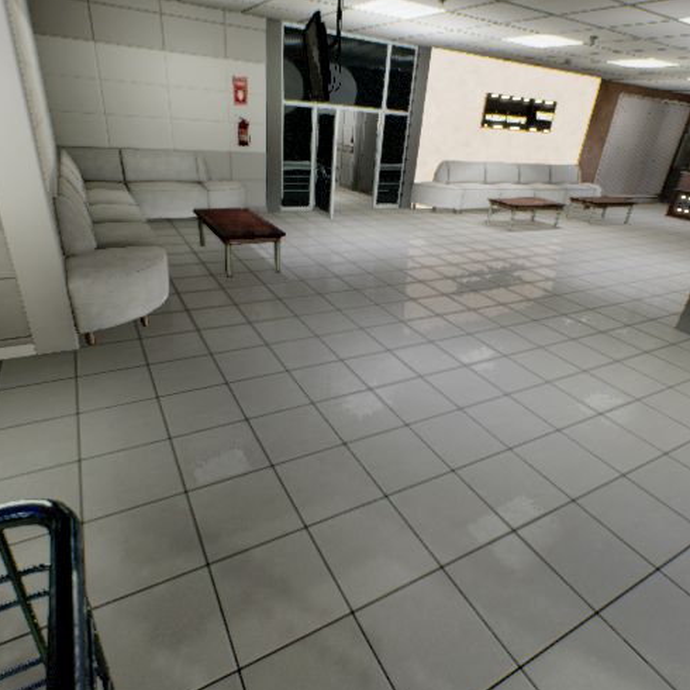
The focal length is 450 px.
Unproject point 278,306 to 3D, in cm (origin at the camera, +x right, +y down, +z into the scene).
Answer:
(-73, -43, 493)

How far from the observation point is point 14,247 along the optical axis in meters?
3.31

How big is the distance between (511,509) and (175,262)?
5.10 metres

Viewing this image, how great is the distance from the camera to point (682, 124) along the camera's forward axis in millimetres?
14231

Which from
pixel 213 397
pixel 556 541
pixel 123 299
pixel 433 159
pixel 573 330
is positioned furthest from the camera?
pixel 433 159

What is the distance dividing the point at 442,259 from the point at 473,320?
233 cm

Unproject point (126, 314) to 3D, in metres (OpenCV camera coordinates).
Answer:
(-1.90, -0.27, 3.96)

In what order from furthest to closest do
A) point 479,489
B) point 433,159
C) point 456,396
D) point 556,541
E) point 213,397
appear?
point 433,159
point 456,396
point 213,397
point 479,489
point 556,541

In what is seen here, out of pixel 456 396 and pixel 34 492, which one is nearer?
pixel 34 492

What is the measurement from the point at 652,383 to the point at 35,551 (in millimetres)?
4616

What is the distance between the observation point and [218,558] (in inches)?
85.9

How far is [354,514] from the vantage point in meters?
2.46

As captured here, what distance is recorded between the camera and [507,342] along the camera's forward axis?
4.52 m

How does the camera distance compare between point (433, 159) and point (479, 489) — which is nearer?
point (479, 489)

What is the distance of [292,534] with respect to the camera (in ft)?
7.63

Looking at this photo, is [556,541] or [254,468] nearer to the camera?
[556,541]

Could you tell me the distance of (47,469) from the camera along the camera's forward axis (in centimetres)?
261

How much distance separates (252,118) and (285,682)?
873 cm

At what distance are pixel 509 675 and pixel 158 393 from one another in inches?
107

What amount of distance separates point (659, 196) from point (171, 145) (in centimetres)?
1621

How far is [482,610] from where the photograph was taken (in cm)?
203

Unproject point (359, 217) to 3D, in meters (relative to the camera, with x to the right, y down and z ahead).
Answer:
(0.32, -2.69, 9.43)

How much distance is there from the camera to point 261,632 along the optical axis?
6.20 ft
